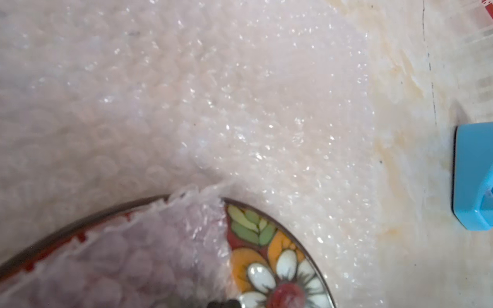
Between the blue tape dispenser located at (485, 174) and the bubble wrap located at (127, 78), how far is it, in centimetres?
32.4 cm
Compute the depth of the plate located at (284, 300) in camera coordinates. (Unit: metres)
0.110 m
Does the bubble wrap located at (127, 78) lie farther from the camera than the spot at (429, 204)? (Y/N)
N
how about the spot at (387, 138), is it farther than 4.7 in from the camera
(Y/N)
Y
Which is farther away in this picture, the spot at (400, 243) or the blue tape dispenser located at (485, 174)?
the blue tape dispenser located at (485, 174)
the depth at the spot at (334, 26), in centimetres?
18.6 cm
